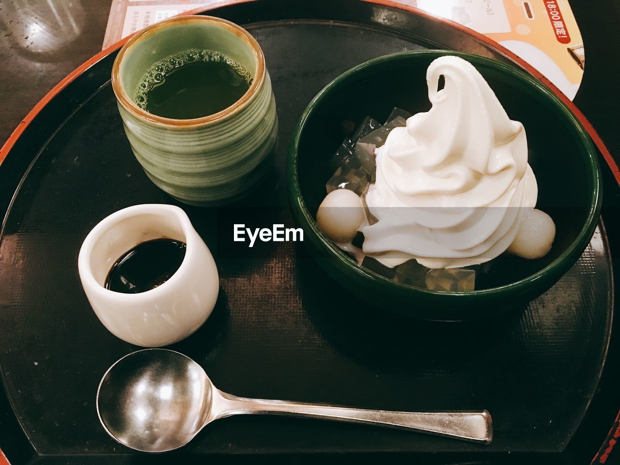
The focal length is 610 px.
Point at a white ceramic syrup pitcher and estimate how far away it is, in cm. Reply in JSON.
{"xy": [161, 301], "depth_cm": 21.6}
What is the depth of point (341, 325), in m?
0.256
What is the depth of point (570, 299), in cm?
26.3
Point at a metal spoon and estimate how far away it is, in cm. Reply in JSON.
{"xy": [193, 405], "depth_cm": 23.4}
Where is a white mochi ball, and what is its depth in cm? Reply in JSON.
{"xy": [340, 215], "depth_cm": 25.4}
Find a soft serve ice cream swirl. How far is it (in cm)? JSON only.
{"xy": [450, 177], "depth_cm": 24.2}
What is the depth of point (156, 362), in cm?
23.8
